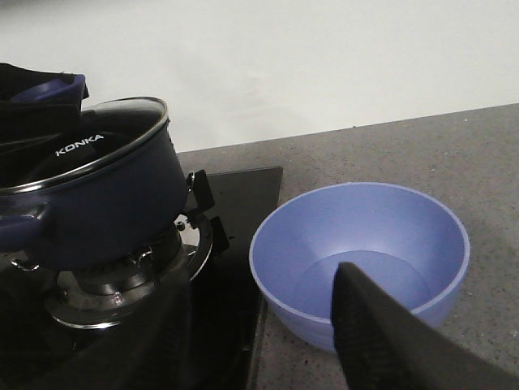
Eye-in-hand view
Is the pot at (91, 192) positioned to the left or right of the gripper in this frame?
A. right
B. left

B.

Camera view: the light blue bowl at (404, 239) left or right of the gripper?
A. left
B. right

B.

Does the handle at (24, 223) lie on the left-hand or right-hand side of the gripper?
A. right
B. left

B.

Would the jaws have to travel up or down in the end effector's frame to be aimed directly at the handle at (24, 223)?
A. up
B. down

B.

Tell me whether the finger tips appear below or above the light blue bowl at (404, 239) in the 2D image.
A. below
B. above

A.

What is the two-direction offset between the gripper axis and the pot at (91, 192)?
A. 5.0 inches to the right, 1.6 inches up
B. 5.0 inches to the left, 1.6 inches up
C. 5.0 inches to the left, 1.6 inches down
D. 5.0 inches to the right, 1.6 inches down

C.

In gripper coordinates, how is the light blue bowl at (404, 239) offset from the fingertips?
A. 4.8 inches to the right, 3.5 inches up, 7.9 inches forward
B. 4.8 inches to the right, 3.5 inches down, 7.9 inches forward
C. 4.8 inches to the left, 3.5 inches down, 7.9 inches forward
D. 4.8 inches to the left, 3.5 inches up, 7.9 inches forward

B.

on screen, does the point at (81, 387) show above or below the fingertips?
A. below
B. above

A.

